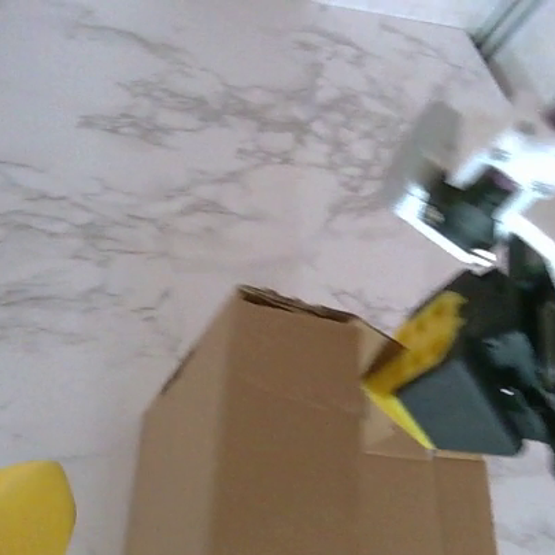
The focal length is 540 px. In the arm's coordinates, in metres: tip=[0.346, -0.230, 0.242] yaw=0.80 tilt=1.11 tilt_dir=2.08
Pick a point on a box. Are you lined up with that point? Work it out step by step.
Box: at (296, 521)
Where the gripper would land if lowered vertically: (205, 544)
Error right in the image ≈ 0.028 m
Error up in the image ≈ 0.009 m
Image right, in the arm's axes = (cos(yaw), sin(yaw)) = (cos(0.80), sin(0.80)) = (0.697, 0.717)
Image up, in the arm's axes = (-sin(yaw), cos(yaw)) = (-0.717, 0.697)
Move = error right · image right + error up · image up = 0.028 · (0.697, 0.717) + 0.009 · (-0.717, 0.697) = (0.013, 0.026) m
Goal = tip + move = (0.346, -0.230) + (0.013, 0.026) = (0.359, -0.204) m
Length of the move = √(0.013² + 0.026²) = 0.029 m
Lined up (within 0.02 m)? 0.029 ≥ 0.02, so no
